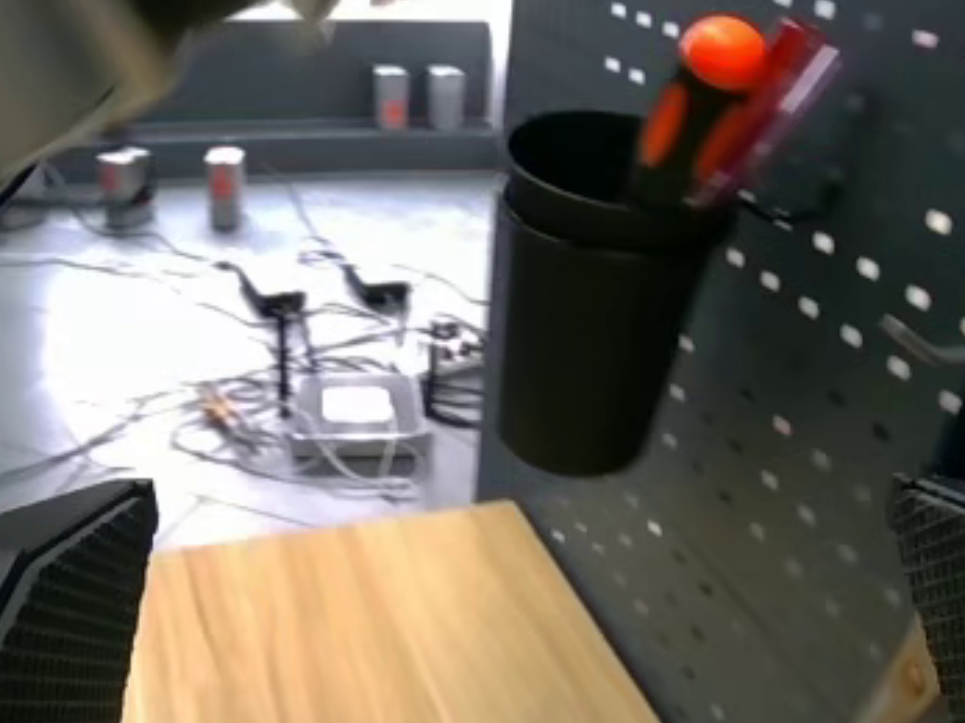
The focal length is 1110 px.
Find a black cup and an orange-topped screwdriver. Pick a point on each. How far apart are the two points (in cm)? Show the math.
Black cup: at (607, 271), depth ≈ 33.8 cm
Orange-topped screwdriver: at (718, 70), depth ≈ 31.4 cm
Difference across the image ≈ 6.1 cm
Depth difference = 33.8 − 31.4 = 2.4 cm
Distance = √(difference across the image² + depth difference²) = √(6.1² + 2.4²) = 6.6 cm
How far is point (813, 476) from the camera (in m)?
0.379
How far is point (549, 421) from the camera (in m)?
0.385
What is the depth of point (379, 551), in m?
0.634
